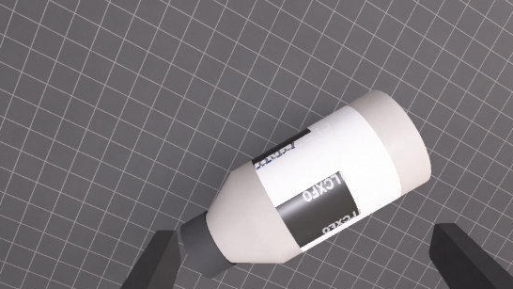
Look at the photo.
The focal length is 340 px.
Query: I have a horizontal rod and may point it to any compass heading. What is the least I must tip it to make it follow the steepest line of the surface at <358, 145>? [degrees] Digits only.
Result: 28
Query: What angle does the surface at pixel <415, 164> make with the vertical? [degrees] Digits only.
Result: 73
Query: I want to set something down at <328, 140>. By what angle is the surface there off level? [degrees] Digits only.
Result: 48
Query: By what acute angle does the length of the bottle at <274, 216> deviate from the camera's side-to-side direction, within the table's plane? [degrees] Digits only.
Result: 30
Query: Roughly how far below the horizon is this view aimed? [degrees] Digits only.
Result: 84
